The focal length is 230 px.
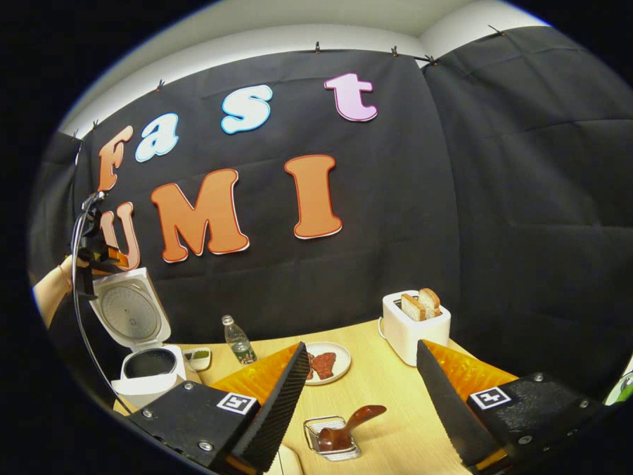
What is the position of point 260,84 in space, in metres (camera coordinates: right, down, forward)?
(-0.252, -0.668, 0.669)

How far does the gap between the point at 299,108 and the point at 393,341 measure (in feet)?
3.014

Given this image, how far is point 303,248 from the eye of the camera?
776 millimetres

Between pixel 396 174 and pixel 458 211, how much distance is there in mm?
304

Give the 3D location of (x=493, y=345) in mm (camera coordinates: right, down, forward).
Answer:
(675, 490, 584)

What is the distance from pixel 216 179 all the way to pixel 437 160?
82.4 cm

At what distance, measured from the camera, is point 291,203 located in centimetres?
74.8

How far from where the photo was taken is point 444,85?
2.127ft

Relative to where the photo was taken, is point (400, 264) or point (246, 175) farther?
point (400, 264)

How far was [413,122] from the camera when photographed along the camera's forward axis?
730 millimetres

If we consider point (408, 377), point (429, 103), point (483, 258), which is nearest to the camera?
point (408, 377)

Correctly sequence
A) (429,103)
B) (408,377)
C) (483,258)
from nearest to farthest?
(408,377)
(483,258)
(429,103)

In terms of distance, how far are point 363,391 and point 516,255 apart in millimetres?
664

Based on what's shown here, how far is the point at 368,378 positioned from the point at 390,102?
3.488ft

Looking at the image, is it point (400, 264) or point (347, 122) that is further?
point (400, 264)

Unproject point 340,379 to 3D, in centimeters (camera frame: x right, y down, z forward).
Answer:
(4.4, 41.9, 47.8)

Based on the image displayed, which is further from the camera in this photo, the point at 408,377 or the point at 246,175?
the point at 246,175

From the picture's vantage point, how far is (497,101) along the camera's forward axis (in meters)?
0.454

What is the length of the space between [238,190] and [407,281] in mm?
740

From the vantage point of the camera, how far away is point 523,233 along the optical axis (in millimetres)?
488

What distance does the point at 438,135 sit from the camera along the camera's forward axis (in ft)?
2.427

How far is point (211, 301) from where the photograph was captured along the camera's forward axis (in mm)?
769

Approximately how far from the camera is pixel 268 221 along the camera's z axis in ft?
2.464
